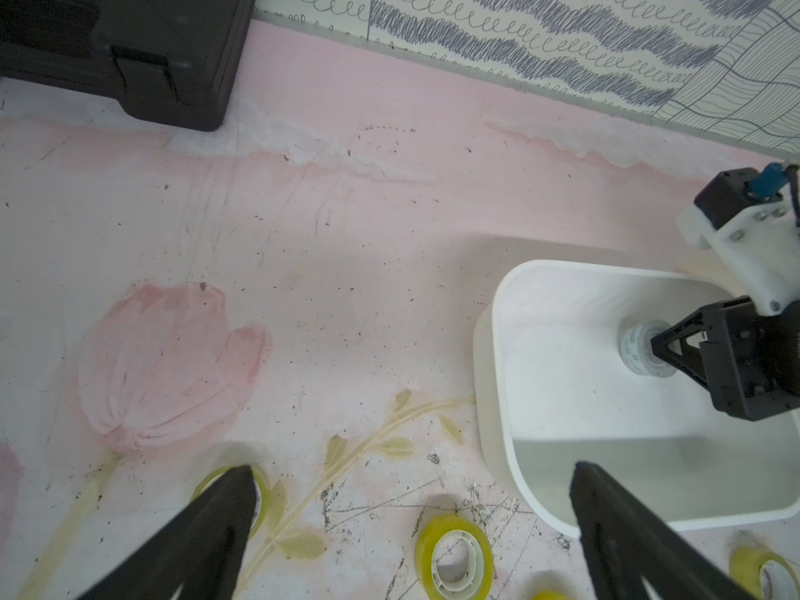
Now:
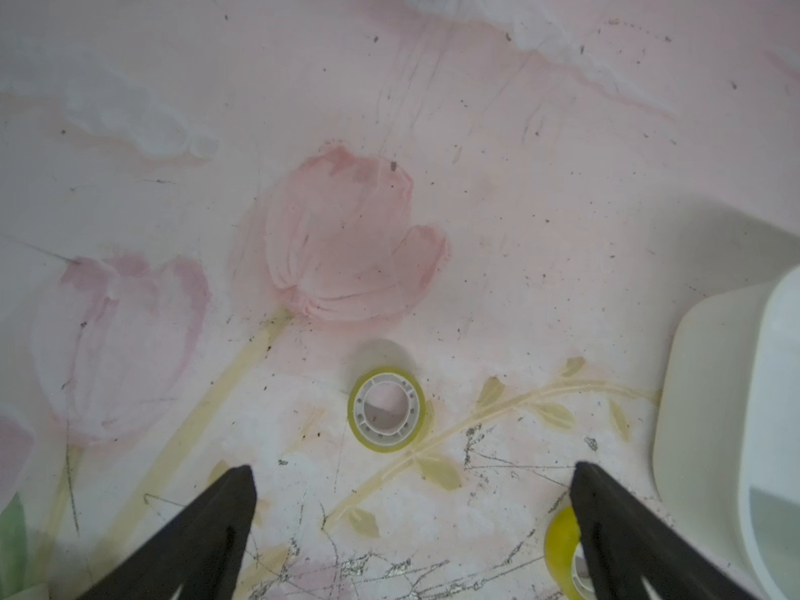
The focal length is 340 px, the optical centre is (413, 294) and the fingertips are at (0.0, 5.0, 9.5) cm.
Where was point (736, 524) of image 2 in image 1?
[513, 479]
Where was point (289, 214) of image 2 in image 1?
[103, 360]
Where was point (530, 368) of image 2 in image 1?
[365, 416]
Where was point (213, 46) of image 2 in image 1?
out of view
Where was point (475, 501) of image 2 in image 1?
[343, 557]
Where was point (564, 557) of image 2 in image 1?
[427, 571]
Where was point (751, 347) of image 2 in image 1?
[491, 341]
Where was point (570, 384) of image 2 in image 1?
[404, 416]
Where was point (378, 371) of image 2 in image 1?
[216, 475]
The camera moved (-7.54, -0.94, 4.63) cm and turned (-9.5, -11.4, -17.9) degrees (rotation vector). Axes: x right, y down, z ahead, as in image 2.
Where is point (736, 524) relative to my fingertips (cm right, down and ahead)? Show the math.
In image 1: (513, 479)
Lens distortion: small
Corrected for the turn = (513, 479) rotated by (9.5, 11.4, 17.9) degrees = (525, 452)
Parallax in x = 525 - 736 = -211 px
Pixels from centre = 525 - 413 = 112 px
Depth = (focal length * move right - pixels from centre * move ahead) / parallax = (340 * (-7.54) - 112 * 4.63) / (-211) = (-2563.6 - 518.56) / (-211) = -3082.16 / (-211) = 14.6 cm
Right of the camera: about 13.9 cm
Down from the camera: about 9.3 cm
From the fingertips = (right, down, depth) - fingertips = (13.9, 9.3, 14.6) - (0.0, 5.0, 9.5) = (13.9, 4.3, 5.1) cm
Between the fingers? no
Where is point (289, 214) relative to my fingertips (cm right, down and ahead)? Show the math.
In image 1: (103, 360)
Lens distortion: small
Corrected for the turn = (103, 360) rotated by (9.5, 11.4, 17.9) degrees = (211, 223)
Parallax in x = 211 - 289 = -78 px
Pixels from centre = 211 - 413 = -202 px
Depth = (focal length * move right - pixels from centre * move ahead) / parallax = (340 * (-7.54) - (-202) * 4.63) / (-78) = (-2563.6 - (-935.26)) / (-78) = -1628.34 / (-78) = 20.9 cm
Right of the camera: about -7.6 cm
Down from the camera: about -4.6 cm
From the fingertips = (right, down, depth) - fingertips = (-7.6, -4.6, 20.9) - (0.0, 5.0, 9.5) = (-7.6, -9.6, 11.4) cm
Between the fingers? no
